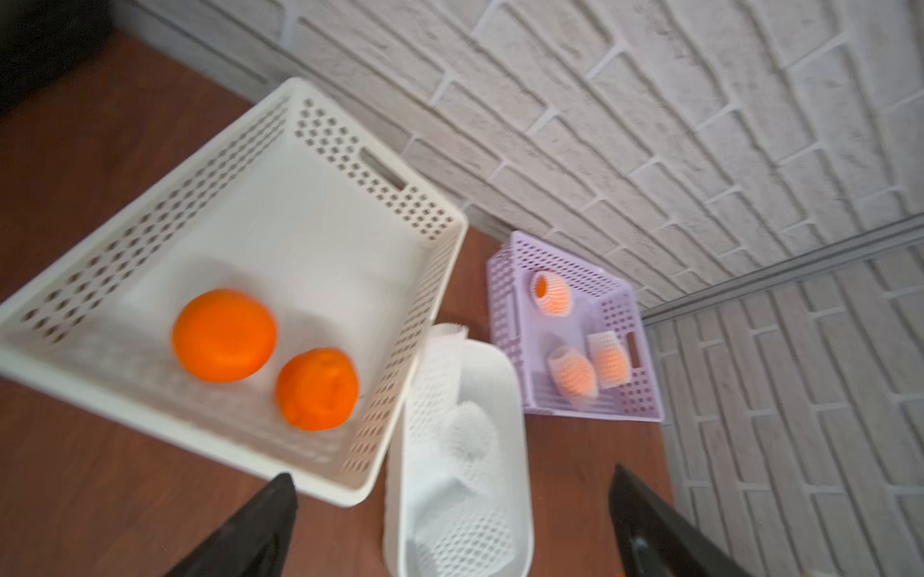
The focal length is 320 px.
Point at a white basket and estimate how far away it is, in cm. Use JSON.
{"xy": [296, 215], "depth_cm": 39.7}
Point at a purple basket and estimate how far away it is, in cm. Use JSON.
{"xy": [595, 297], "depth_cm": 69.3}
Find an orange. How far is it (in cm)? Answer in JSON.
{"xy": [226, 327], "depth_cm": 27.3}
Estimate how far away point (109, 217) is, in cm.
29.8
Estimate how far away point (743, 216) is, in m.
0.549
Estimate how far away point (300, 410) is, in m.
0.281
